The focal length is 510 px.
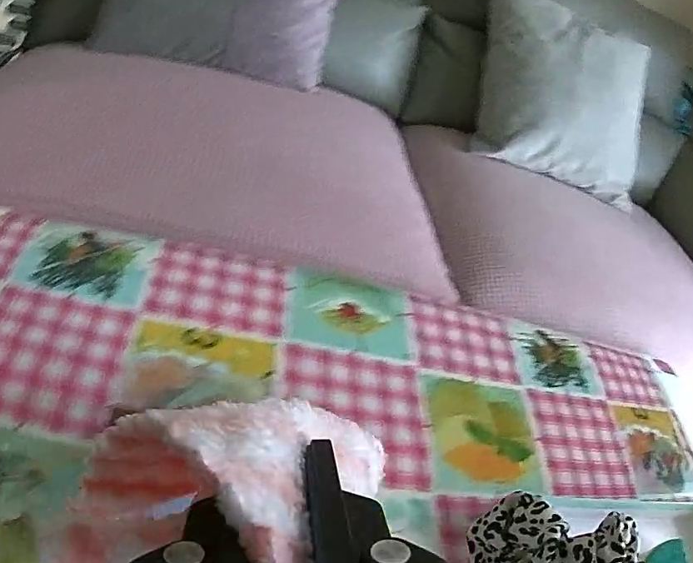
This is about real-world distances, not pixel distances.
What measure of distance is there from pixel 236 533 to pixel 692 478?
59.9cm

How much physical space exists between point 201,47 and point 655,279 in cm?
88.4

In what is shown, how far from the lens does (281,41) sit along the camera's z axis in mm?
783

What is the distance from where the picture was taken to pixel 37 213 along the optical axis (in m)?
0.444

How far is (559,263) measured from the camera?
2.334 feet

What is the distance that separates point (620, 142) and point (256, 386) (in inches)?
36.88

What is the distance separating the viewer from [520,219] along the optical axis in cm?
77.1

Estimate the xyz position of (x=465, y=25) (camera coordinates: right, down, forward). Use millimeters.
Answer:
(266, -546, 978)

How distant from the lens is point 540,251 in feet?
2.356

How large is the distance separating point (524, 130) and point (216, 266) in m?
0.681

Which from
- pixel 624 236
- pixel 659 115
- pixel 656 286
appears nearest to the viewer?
pixel 656 286

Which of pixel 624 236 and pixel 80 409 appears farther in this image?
pixel 624 236

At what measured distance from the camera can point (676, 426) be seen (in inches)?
20.59

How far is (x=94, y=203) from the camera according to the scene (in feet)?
1.581

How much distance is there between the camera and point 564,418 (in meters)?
0.475

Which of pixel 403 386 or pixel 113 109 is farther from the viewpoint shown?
pixel 113 109

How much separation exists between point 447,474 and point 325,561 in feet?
1.094

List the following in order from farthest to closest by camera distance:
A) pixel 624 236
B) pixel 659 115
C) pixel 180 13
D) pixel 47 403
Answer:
pixel 659 115 > pixel 624 236 > pixel 180 13 > pixel 47 403

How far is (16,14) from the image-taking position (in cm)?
70.2

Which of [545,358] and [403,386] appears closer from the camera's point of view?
[403,386]

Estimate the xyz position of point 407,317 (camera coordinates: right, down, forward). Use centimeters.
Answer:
(6.0, 3.5, 50.0)

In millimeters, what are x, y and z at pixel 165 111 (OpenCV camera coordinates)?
(-245, -243, 656)

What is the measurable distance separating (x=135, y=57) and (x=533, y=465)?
83.4 cm
